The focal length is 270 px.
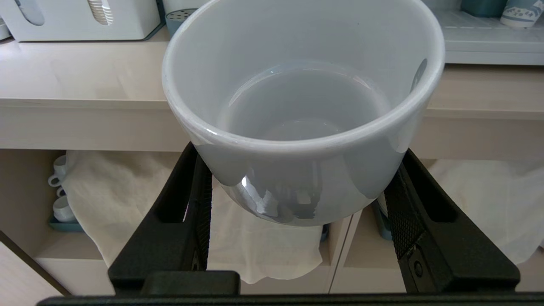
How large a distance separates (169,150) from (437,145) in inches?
17.39

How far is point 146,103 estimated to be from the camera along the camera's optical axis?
407 millimetres

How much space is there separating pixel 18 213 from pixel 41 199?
67 mm

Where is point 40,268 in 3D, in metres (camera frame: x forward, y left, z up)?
(0.762, 0.646, -0.322)

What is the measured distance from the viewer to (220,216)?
27.49 inches

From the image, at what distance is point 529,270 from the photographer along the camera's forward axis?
2.390ft

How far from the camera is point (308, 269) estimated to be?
2.347ft

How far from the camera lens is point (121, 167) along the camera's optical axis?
0.730 metres

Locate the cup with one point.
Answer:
(297,106)

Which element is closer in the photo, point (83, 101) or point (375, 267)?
point (83, 101)

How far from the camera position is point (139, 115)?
421 millimetres

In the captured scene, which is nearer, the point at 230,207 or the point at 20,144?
the point at 20,144

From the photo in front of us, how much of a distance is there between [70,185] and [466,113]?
88.8 cm

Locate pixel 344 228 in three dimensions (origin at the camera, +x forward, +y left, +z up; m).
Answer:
(0.611, -0.156, -0.168)

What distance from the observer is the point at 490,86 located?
0.445 meters

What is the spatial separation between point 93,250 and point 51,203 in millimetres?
192

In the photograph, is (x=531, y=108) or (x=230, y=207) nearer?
(x=531, y=108)

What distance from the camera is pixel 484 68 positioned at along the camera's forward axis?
49.1cm
